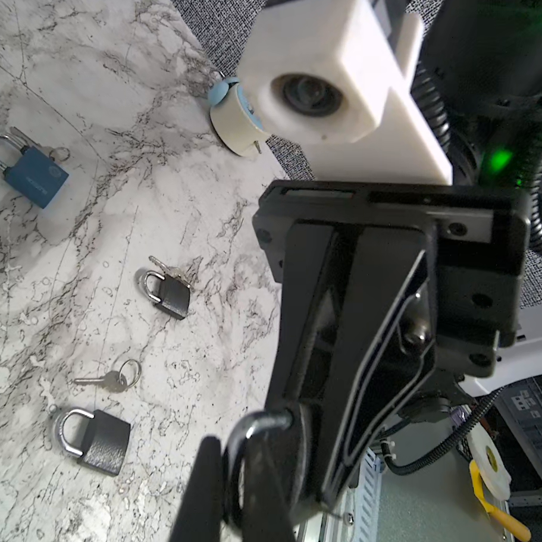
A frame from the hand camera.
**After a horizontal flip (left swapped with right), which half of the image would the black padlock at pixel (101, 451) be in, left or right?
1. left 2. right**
2. right

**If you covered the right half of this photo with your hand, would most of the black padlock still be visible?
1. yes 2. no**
1. yes

